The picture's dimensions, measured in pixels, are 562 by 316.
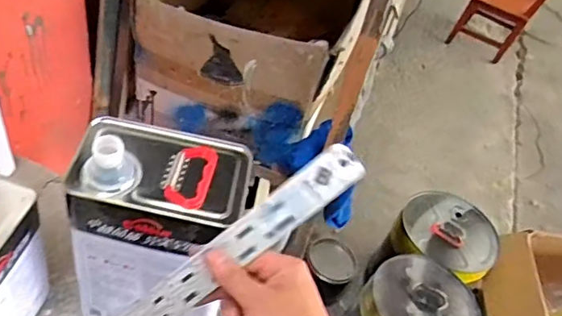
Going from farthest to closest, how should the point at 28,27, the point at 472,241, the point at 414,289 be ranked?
the point at 472,241 > the point at 414,289 > the point at 28,27

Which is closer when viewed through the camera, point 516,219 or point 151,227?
point 151,227

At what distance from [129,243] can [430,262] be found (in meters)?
1.067

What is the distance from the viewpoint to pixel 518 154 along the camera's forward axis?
2.349 meters

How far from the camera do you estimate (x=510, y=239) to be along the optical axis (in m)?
1.541

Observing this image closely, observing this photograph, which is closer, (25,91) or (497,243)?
(25,91)

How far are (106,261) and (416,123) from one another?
193.3cm

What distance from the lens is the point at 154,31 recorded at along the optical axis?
35.39 inches

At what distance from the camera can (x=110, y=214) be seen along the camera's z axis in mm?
473

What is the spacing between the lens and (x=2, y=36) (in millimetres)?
719

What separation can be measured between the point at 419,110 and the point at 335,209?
4.634 ft

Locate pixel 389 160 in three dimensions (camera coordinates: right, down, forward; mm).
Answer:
(425, 6, 2215)

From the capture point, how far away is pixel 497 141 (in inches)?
94.55

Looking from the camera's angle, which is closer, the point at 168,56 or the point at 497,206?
the point at 168,56

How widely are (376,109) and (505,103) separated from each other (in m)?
0.681

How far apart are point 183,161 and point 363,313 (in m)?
0.973

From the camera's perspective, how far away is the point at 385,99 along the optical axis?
2.336 metres

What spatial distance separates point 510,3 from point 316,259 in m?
1.747

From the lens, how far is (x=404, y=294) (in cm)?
130.8

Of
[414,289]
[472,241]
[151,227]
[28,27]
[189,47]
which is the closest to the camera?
[151,227]

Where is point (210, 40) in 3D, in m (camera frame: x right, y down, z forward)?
(-0.118, -0.196, 0.871)

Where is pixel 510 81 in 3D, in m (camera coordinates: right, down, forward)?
(1.084, -0.368, 2.713)

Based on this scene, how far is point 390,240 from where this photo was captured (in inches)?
60.28
